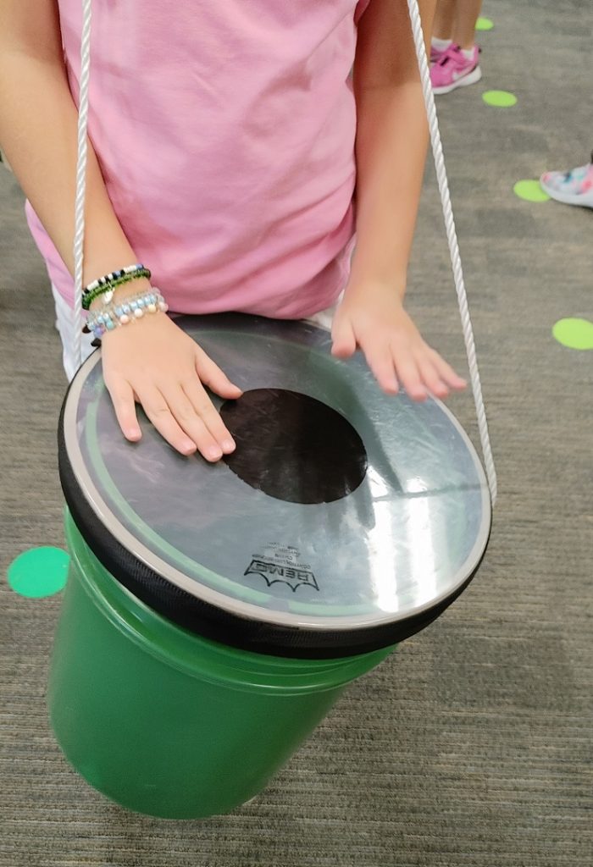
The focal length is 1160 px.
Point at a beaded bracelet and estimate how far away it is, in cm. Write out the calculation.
Position in the image: (124, 312)
Edge pixels: (82, 329), (163, 297)
Apparent size = sqrt((163 - 82)^2 + (329 - 297)^2) = 87 px
Actual size ≈ 6.5 cm
Depth = focal length * actual size / apparent size = 1160 * 6.5 / 87 = 86.7 cm
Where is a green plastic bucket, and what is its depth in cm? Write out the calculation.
Position in the image: (246, 566)
Edge pixels: (86, 777), (381, 395)
Apparent size = sqrt((381 - 86)^2 + (777 - 395)^2) = 483 px
Actual size ≈ 35.6 cm
Depth = focal length * actual size / apparent size = 1160 * 35.6 / 483 = 85.5 cm
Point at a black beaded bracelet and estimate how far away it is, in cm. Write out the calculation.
Position in the image: (112, 283)
Edge pixels: (82, 297), (146, 267)
Apparent size = sqrt((146 - 82)^2 + (297 - 267)^2) = 71 px
Actual size ≈ 5.3 cm
Depth = focal length * actual size / apparent size = 1160 * 5.3 / 71 = 86.6 cm
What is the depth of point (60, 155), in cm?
87.8
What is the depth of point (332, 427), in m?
0.903
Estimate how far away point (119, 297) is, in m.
0.866
